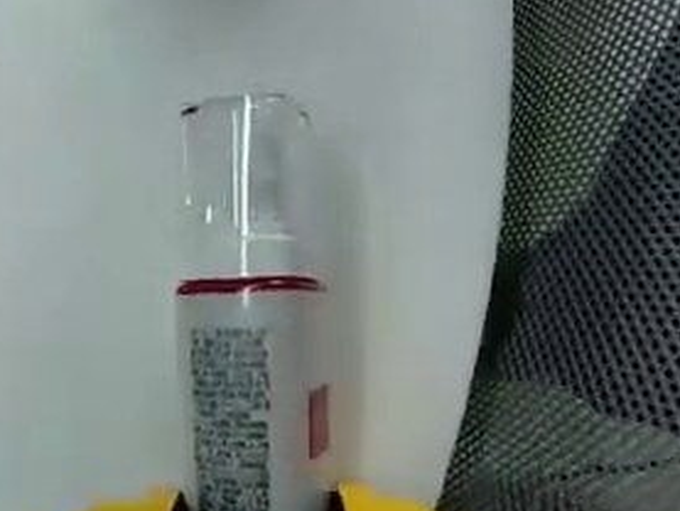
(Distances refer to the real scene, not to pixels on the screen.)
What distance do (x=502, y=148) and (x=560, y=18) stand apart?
49 mm

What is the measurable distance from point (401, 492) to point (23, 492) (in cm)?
11.1

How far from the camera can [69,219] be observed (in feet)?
0.435

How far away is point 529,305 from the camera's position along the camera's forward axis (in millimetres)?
129

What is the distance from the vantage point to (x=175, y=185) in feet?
0.436

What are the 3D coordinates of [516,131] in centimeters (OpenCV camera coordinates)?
(4.9, -3.3, 13.3)

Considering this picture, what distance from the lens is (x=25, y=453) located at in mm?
125

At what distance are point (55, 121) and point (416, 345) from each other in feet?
0.401

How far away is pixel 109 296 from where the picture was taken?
0.130 metres

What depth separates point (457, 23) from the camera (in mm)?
136

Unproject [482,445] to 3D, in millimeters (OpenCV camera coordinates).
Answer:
(38, 48, 125)

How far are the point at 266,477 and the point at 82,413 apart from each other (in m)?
0.064

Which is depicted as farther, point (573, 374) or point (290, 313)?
point (573, 374)

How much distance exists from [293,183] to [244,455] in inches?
2.22

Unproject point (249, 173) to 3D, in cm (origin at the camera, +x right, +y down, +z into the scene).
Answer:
(-1.8, -1.6, 10.2)

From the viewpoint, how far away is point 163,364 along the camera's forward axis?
12.8 cm

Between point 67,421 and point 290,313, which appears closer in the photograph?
point 290,313

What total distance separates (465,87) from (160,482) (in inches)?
5.30

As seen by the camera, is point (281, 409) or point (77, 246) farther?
point (77, 246)

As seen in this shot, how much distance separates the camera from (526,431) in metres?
0.125

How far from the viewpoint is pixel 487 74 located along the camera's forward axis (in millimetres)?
134
